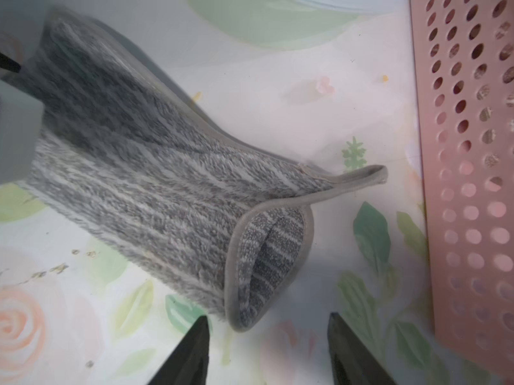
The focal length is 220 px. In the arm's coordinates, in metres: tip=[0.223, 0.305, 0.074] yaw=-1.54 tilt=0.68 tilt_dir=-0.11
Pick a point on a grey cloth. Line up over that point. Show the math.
Grey cloth: pixel (199, 205)
Where the gripper would land: (254, 294)
Error right in the image ~ -0.039 m
Error up in the image ~ 0.056 m
Image right, in the arm's axes = (cos(yaw), sin(yaw)) = (cos(-1.54), sin(-1.54)) = (0.031, -1.000)
Image up, in the arm's axes = (-sin(yaw), cos(yaw)) = (1.000, 0.031)
Move = error right * image right + error up * image up = -0.039 * (0.031, -1.000) + 0.056 * (1.000, 0.031) = (0.055, 0.041) m
Goal = tip + move = (0.223, 0.305) + (0.055, 0.041) = (0.278, 0.346) m
Distance to move = sqrt(0.055**2 + 0.041**2) = 0.069 m
Lined up before moving (within 0.02 m)? 0.069 >= 0.02, so no
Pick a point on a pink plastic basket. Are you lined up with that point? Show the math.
Pink plastic basket: pixel (496, 209)
Where the gripper would land: (254, 294)
Error right in the image ~ 0.151 m
Error up in the image ~ 0.053 m
Image right, in the arm's axes = (cos(yaw), sin(yaw)) = (cos(-1.54), sin(-1.54)) = (0.031, -1.000)
Image up, in the arm's axes = (-sin(yaw), cos(yaw)) = (1.000, 0.031)
Move = error right * image right + error up * image up = 0.151 * (0.031, -1.000) + 0.053 * (1.000, 0.031) = (0.058, -0.149) m
Goal = tip + move = (0.223, 0.305) + (0.058, -0.149) = (0.281, 0.156) m
Distance to move = sqrt(0.058**2 + (-0.149)**2) = 0.160 m
Lined up (within 0.02 m)? 0.160 >= 0.02, so no
